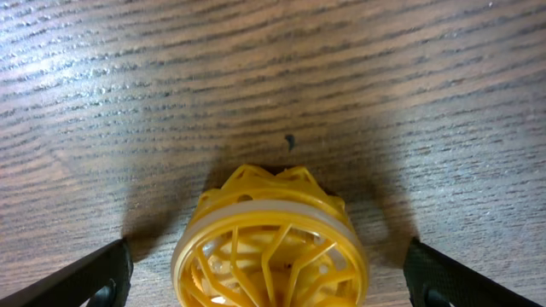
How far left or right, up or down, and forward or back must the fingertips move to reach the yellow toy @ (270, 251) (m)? 0.000 meters to the right, then 0.025 meters up, then 0.025 meters back
